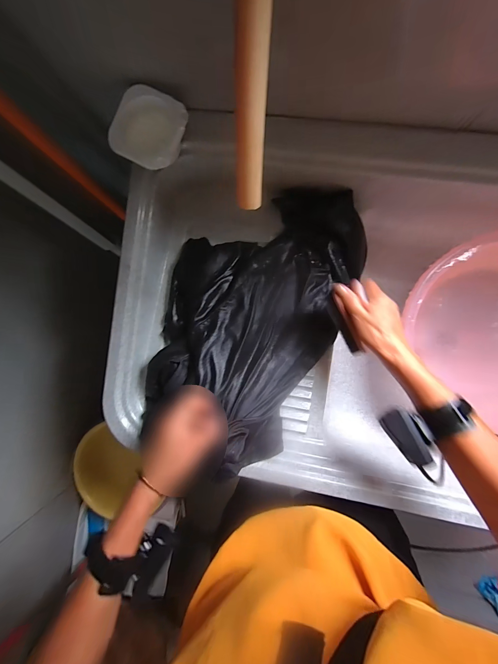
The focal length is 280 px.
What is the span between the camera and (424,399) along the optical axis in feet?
1.069

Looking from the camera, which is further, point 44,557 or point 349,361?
point 44,557

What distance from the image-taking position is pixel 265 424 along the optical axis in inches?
17.65

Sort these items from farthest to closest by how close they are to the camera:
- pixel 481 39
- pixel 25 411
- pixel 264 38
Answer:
pixel 25 411 > pixel 481 39 > pixel 264 38

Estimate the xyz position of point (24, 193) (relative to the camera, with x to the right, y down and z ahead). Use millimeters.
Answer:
(-394, -244, 490)

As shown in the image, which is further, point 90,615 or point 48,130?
point 48,130

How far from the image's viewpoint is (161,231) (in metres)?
0.492

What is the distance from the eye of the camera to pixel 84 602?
0.903ft

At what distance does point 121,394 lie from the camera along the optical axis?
47.0cm

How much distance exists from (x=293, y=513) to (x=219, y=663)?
19.8 cm

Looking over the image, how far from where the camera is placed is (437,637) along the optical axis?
16.7 cm

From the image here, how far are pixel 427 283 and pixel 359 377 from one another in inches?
9.24

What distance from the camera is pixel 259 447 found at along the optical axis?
445 millimetres

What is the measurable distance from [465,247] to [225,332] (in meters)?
0.420

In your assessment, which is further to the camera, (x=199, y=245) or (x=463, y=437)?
(x=199, y=245)

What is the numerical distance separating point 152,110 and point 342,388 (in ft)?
1.934

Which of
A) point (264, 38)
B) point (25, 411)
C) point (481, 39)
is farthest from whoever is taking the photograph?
point (25, 411)

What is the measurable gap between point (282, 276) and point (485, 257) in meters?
0.367

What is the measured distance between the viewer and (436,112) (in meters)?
0.379

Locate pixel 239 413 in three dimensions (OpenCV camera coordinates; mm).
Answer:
(-15, 130, 444)

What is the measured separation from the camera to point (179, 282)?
50.3cm

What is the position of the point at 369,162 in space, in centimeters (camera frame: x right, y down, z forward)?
(18.9, -26.7, 43.9)

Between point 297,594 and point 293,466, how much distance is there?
209 mm
